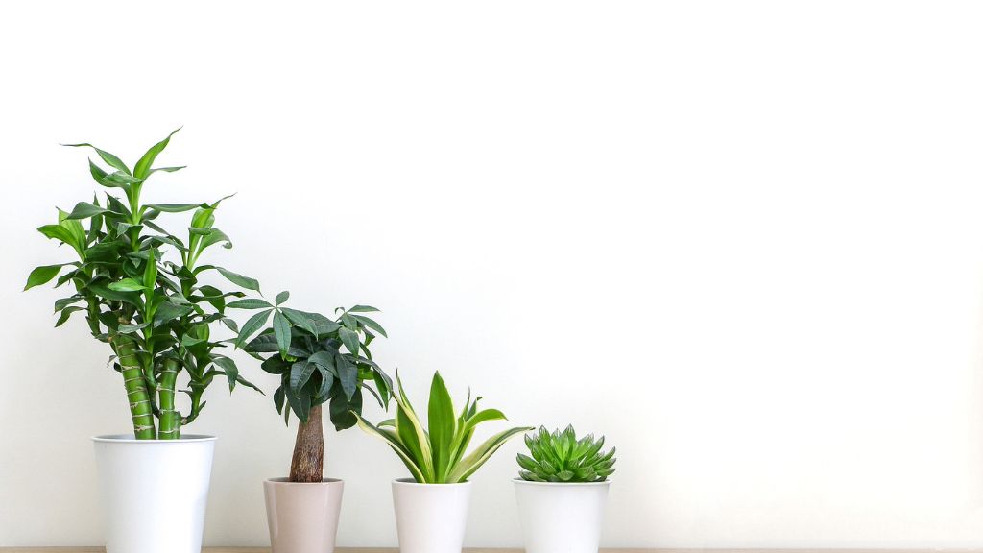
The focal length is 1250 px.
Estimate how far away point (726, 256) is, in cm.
181.6
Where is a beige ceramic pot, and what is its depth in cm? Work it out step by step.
Pixel: (302, 515)
Endpoints: (270, 526), (340, 501)
Size in pixels = sqrt((340 - 270)^2 + (526 - 501)^2) = 74 px
Physical size: about 9.6 cm
Distance = focal length * physical size / size in pixels = 1250 * 9.6 / 74 = 162.2 cm
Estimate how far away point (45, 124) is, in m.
1.811
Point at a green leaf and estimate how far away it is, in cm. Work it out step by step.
Pixel: (441, 426)
Endpoints: (439, 372), (443, 480)
Size in pixels = sqrt((443 - 439)^2 + (480 - 372)^2) = 108 px
Physical size: about 13.9 cm
Distance = focal length * physical size / size in pixels = 1250 * 13.9 / 108 = 160.9 cm
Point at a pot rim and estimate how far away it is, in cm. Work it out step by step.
Pixel: (135, 441)
Endpoints: (92, 439), (216, 439)
Size in pixels = 216 - 92 = 124 px
Physical size: about 16.0 cm
Distance = focal length * physical size / size in pixels = 1250 * 16.0 / 124 = 161.3 cm
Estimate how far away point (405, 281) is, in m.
1.807
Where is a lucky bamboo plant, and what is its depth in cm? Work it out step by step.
Pixel: (146, 291)
Endpoints: (101, 150), (187, 421)
Size in pixels = sqrt((187 - 101)^2 + (421 - 150)^2) = 284 px
Physical size: about 35.7 cm
Distance = focal length * physical size / size in pixels = 1250 * 35.7 / 284 = 157.1 cm
